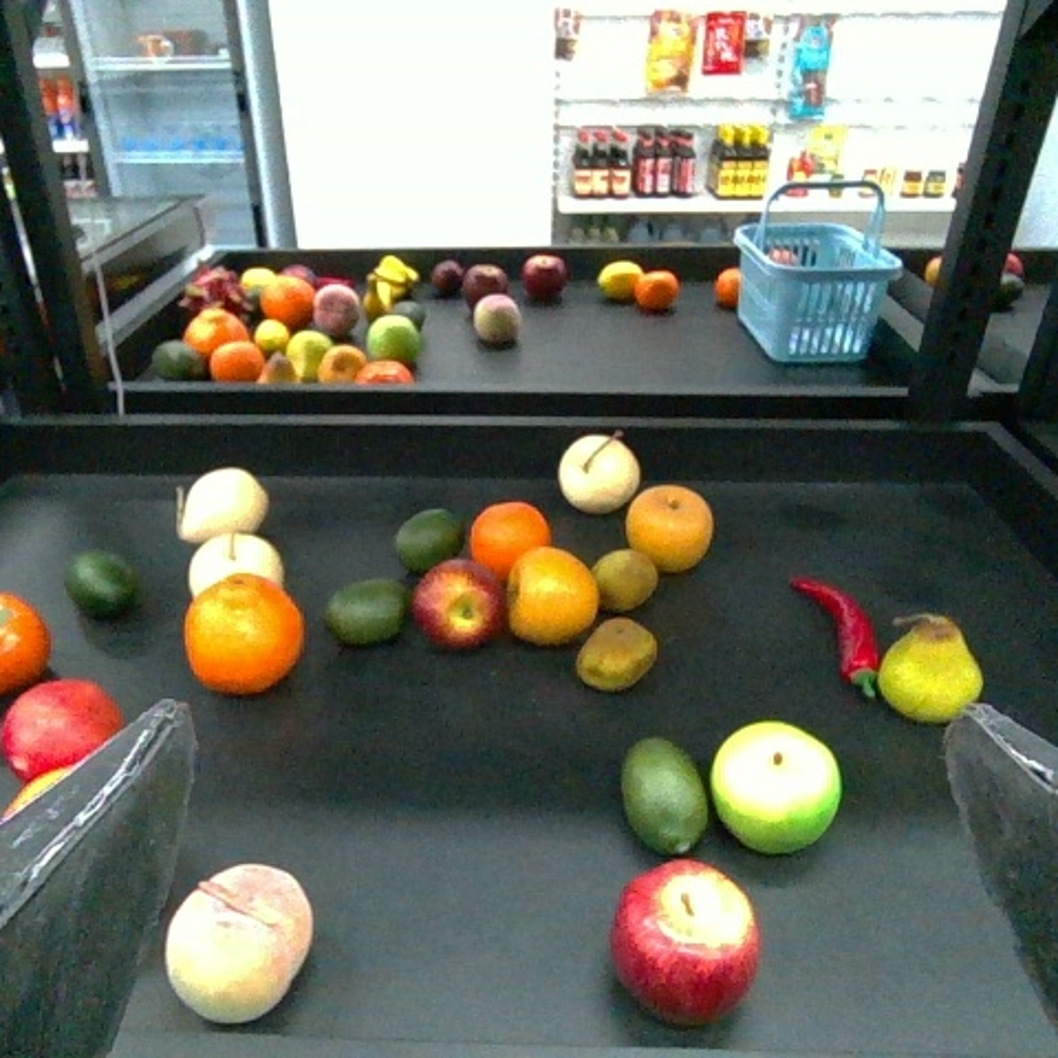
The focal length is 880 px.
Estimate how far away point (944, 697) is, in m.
0.68
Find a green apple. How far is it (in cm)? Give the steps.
Pixel: (776, 787)
Endpoints: (729, 832), (820, 740)
Size in pixels = √((820 - 729)² + (832 - 740)²) = 129 px
Real size ≈ 8.9 cm
Distance = focal length × real size / size in pixels = 880 × 8.9 / 129 = 60.7 cm
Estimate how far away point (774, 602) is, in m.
0.84
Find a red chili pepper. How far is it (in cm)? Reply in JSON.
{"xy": [858, 644], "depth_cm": 75.6}
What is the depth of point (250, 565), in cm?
79.6
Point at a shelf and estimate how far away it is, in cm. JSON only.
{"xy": [448, 860], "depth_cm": 59.4}
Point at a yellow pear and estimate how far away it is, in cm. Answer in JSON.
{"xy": [931, 671], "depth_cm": 68.0}
